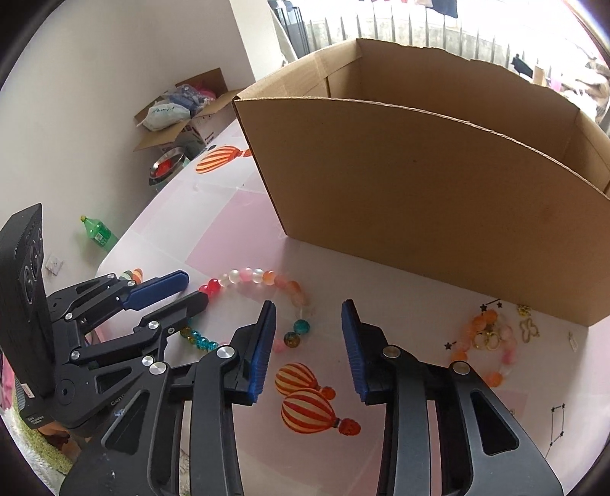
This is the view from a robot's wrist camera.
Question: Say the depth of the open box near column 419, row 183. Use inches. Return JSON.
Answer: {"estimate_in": 3.5}

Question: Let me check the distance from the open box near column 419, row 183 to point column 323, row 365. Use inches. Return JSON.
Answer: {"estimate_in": 4.4}

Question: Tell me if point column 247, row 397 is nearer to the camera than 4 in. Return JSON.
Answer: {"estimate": true}

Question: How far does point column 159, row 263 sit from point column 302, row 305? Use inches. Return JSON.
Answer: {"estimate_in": 5.9}

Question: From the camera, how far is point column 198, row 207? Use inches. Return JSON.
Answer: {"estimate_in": 8.9}

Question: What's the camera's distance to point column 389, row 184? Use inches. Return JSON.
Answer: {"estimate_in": 3.8}

